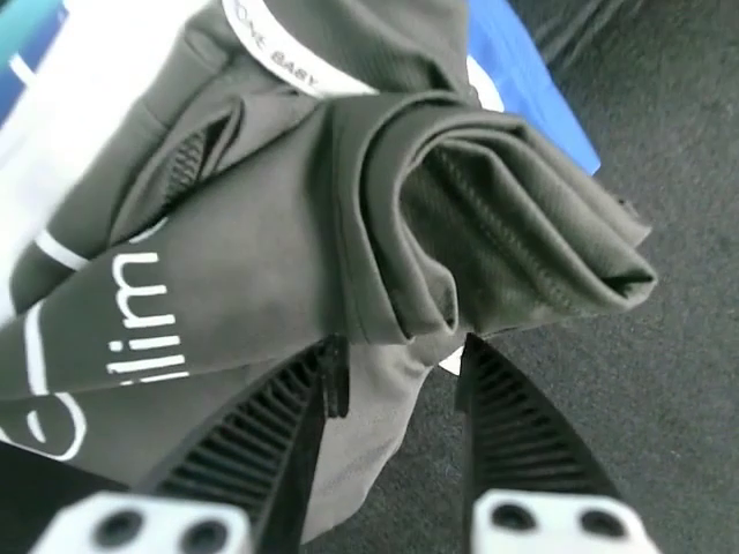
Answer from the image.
Prompt: Check whether the distance from the camera to the spot at pixel (298,148) exceeds 9.4 inches.
Response: no

Prompt: Camera distance of the spot at pixel (547,83) in inches?
Response: 7

Prompt: The spot at pixel (594,105) or the spot at pixel (283,412): which one is nearer the camera?
Response: spot at pixel (283,412)

Prompt: Estimate the true distance between the spot at pixel (725,85) and the spot at pixel (594,105). Report lengths in inches.
Response: 2

Prompt: How far into the scene is the spot at pixel (725,85), counting from the camera in inches?
Response: 8

Prompt: From the spot at pixel (547,83), how far is the spot at pixel (283,412) in inches?
Response: 5

Prompt: Between the spot at pixel (262,418) and the spot at pixel (717,509), what's closest to the camera?
Response: spot at pixel (262,418)

Prompt: If you measured straight from the spot at pixel (717,509) to the spot at pixel (262,418) with a ruler, what would you get in inches?
Response: 9

